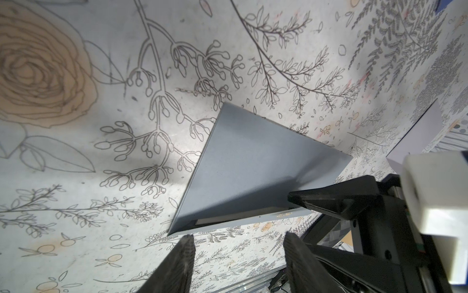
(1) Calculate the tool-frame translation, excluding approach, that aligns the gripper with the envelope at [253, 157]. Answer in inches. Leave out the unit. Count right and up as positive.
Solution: (+0.5, +0.9)
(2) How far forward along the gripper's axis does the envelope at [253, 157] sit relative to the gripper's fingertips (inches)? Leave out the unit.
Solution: 2.1
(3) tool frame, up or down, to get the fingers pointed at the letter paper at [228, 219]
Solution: down
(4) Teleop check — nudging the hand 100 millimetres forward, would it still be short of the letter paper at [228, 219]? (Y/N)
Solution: N
